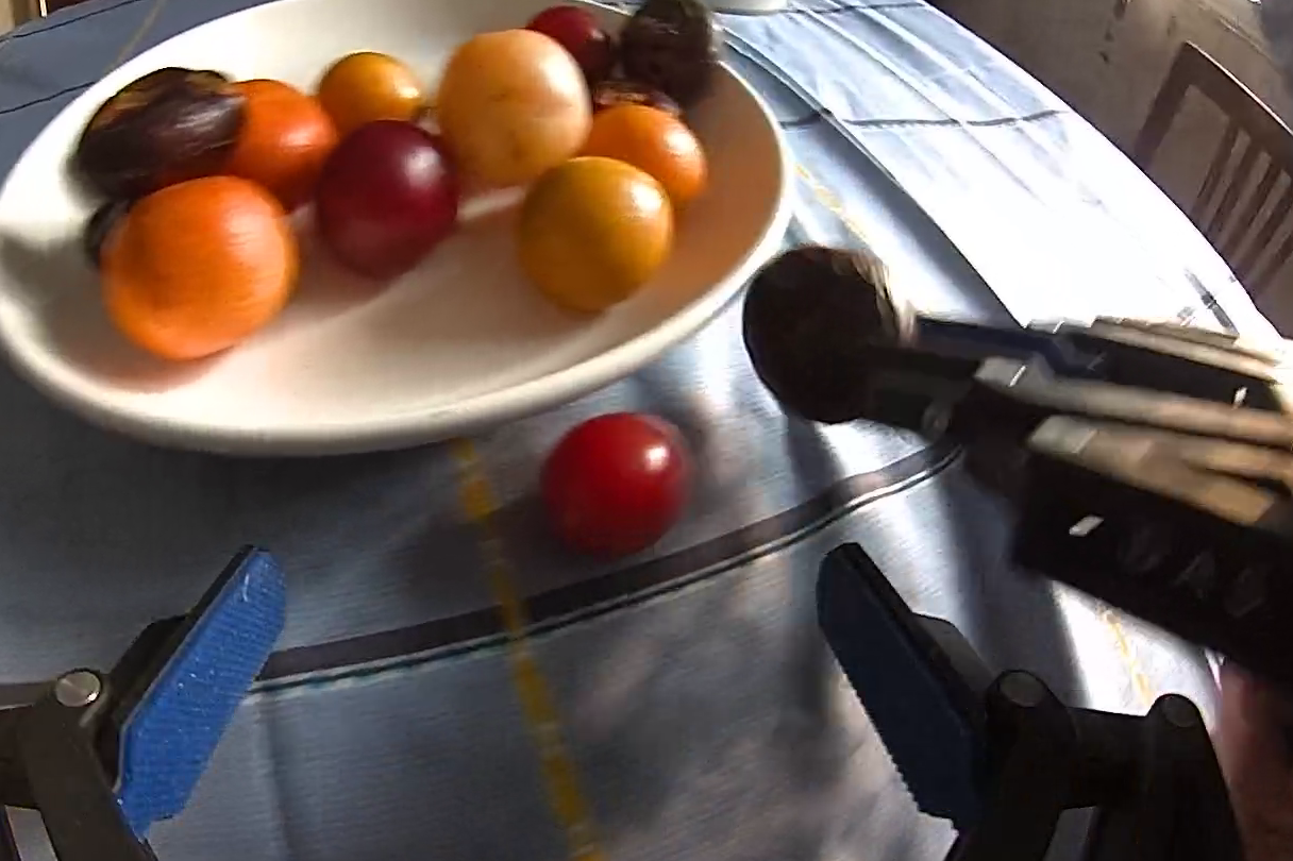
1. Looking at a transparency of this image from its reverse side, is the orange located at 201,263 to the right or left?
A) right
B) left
A
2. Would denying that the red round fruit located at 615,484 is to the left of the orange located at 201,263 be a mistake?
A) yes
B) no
B
